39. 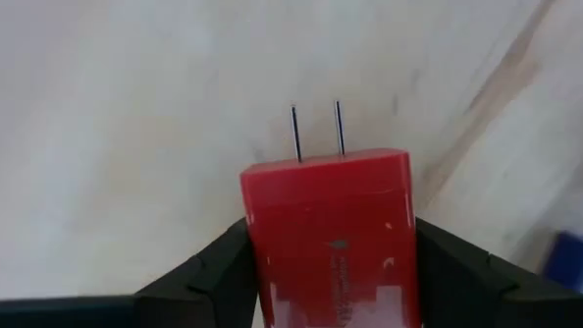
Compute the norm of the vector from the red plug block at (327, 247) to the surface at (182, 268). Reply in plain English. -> Roughly 3.5 centimeters.
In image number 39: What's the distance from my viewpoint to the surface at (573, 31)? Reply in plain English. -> Estimated at 11.5 centimeters.
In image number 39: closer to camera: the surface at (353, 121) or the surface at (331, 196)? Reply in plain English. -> The surface at (331, 196) is closer.
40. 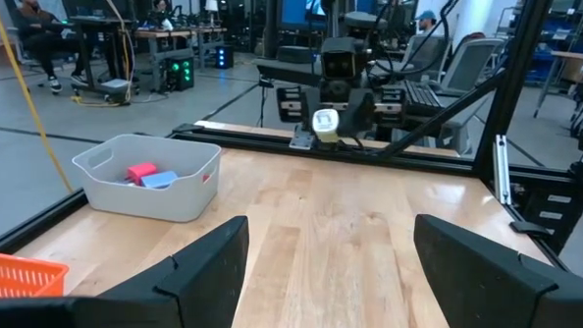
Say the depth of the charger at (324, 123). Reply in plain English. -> It's about 38.9 centimeters away.
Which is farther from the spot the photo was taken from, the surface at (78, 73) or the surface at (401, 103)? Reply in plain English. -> I'd go with the surface at (78, 73).
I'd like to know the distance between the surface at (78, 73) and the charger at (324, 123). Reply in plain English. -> Roughly 514.5 centimeters.
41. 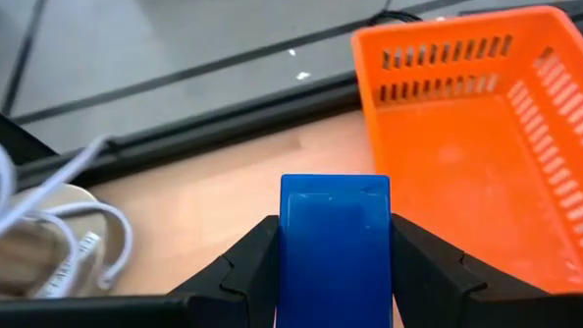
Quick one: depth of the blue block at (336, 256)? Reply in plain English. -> Roughly 9.5 centimeters from the viewpoint.
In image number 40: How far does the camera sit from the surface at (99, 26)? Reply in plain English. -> 396.7 centimeters, roughly.
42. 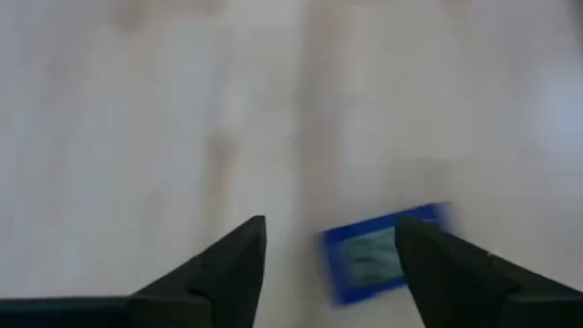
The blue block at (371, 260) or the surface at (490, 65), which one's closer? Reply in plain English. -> The blue block at (371, 260) is closer to the camera.
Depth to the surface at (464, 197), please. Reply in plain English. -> I'd estimate 17.0 centimeters.
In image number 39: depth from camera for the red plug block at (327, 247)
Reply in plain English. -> Its depth is about 8.1 centimeters.
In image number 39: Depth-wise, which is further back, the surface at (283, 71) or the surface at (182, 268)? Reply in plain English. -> That's the surface at (283, 71).
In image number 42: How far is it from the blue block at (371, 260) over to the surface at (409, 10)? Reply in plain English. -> Just about 15.6 centimeters.
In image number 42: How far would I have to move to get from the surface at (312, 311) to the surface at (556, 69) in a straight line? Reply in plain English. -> Best guess: 20.9 centimeters.
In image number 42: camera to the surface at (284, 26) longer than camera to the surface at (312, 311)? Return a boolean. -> True
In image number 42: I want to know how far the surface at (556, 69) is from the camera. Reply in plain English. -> It's roughly 19.5 centimeters from the lens.
